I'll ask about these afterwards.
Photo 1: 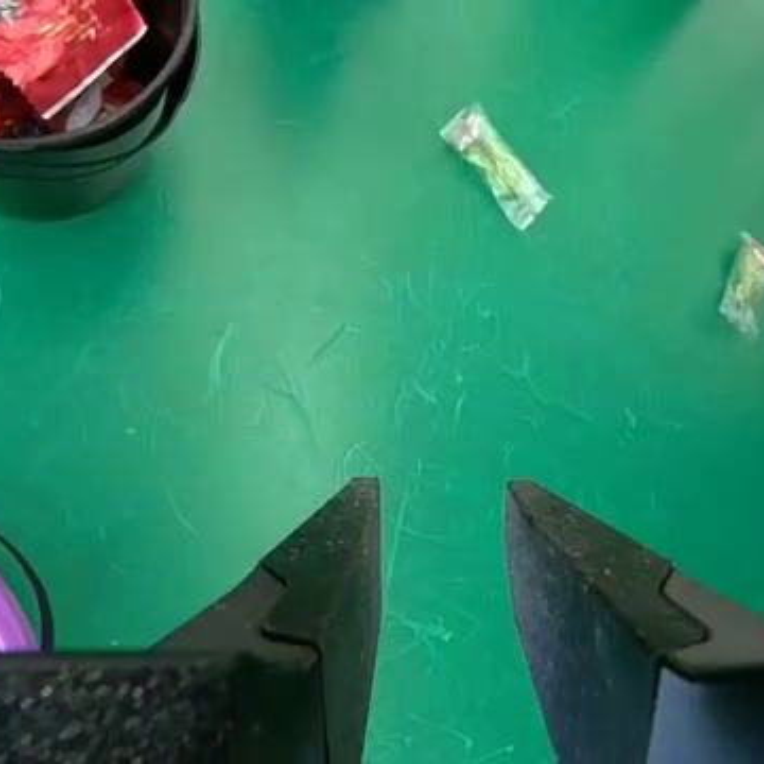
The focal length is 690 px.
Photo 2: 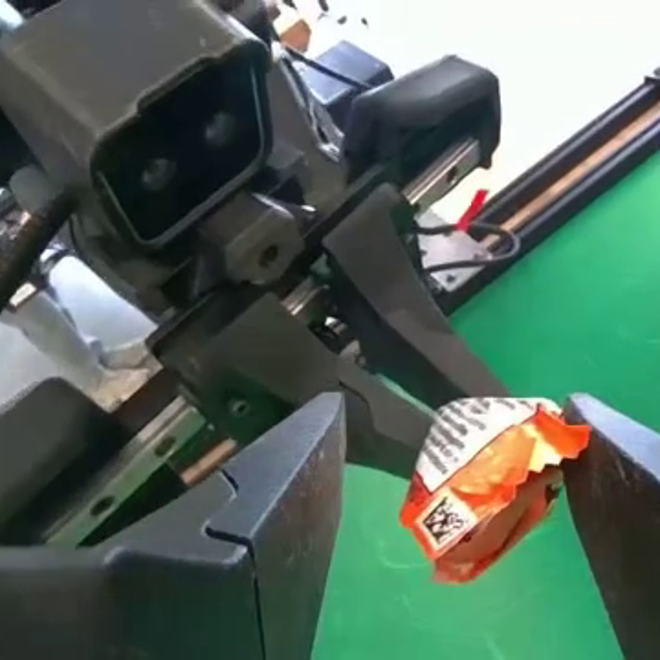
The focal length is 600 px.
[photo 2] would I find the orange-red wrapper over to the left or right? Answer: Right.
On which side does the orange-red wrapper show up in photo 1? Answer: Left.
